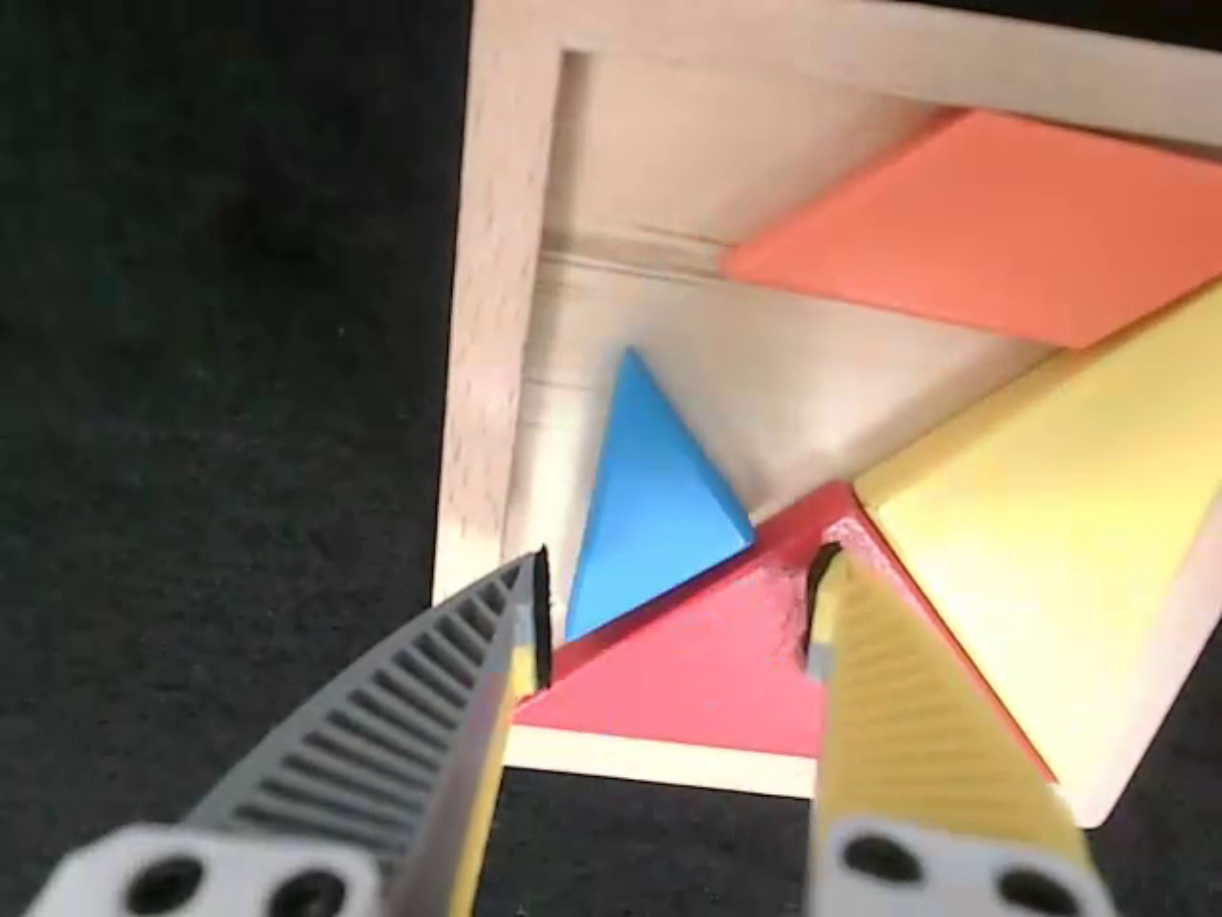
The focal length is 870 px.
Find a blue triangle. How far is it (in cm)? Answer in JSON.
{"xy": [652, 497], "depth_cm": 12.4}
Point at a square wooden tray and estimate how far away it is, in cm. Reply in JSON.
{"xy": [501, 287], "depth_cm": 11.5}
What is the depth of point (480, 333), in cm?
11.8
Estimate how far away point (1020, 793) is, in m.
0.083
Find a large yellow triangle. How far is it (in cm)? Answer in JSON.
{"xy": [1053, 553], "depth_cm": 12.5}
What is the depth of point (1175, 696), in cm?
13.7
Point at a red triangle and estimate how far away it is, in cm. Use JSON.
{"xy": [707, 669], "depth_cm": 13.6}
